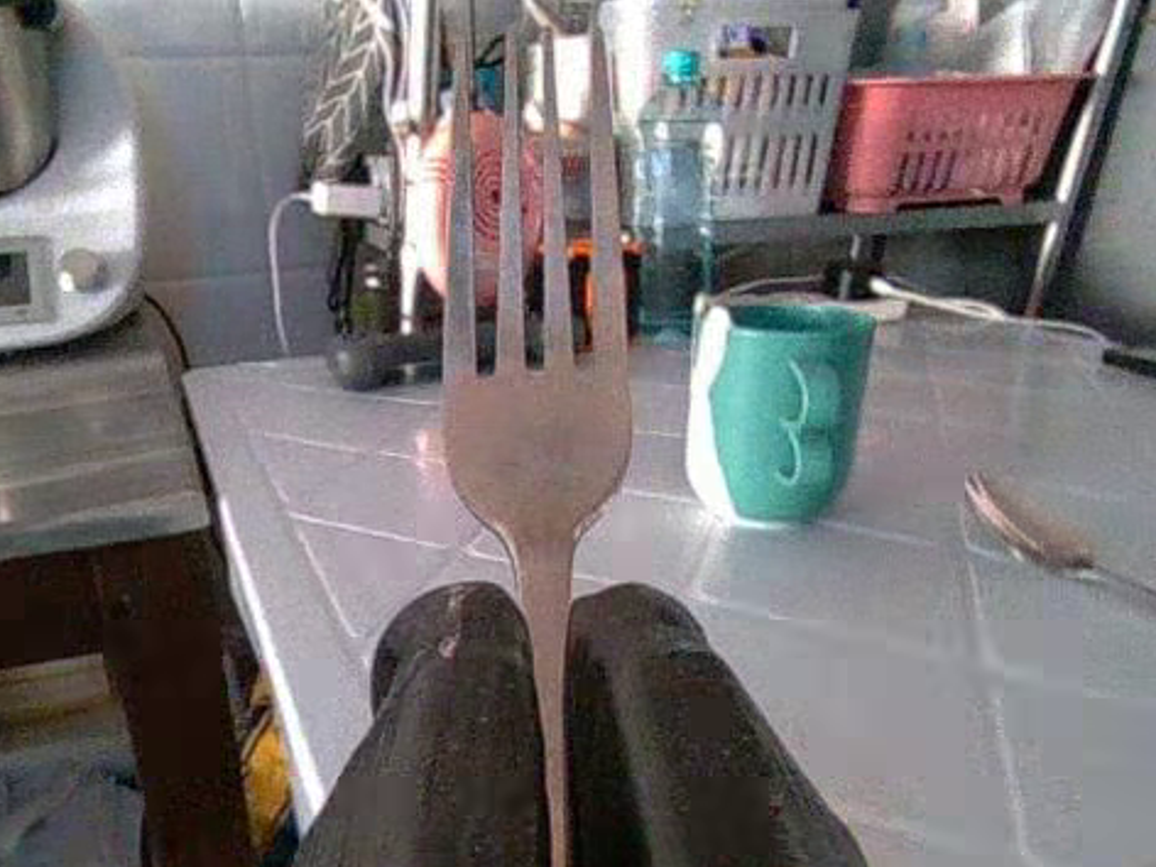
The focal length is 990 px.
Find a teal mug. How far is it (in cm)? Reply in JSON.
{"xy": [780, 378], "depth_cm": 42.2}
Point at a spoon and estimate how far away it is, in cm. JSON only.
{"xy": [1034, 542], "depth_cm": 41.9}
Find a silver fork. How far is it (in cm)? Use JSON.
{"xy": [535, 439], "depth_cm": 11.8}
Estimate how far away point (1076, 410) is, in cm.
64.3
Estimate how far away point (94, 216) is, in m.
0.850
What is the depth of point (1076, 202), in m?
1.022
